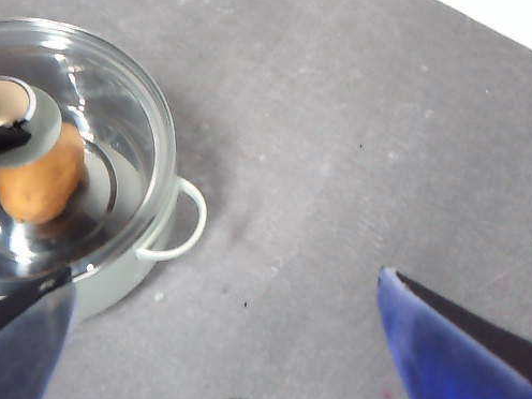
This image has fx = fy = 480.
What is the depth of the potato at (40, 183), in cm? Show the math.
Physical size: about 7.9 cm
Edges: (4, 209), (84, 153)
Apparent size = sqrt((84 - 4)^2 + (209 - 153)^2) = 98 px
Distance from the camera = focal length * physical size / apparent size = 480 * 7.9 / 98 = 38.7 cm
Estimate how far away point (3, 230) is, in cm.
42.9
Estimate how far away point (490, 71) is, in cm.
64.9
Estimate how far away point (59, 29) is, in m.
0.41
